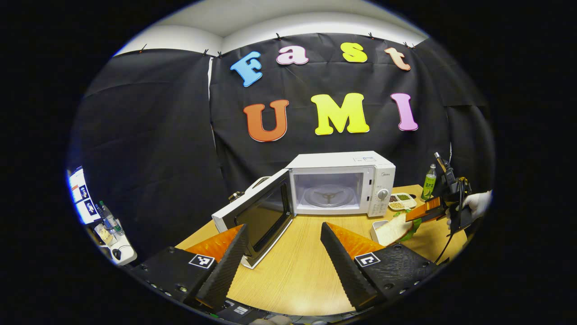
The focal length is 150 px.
1. Can you tell how far the sandwich at pixel (392, 229) is from the camera, in mm? Digits only.
308
2. Please report the distance between the lens and the white microwave oven at pixel (342, 183). Report lengths in mm. Digits only.
659
3. how much further is point (170, 173) than point (357, 162) from the cam
Report lengths in mm. Digits only.
181
4. Who's closer to the camera, point (331, 121) or point (363, 248)?
point (363, 248)
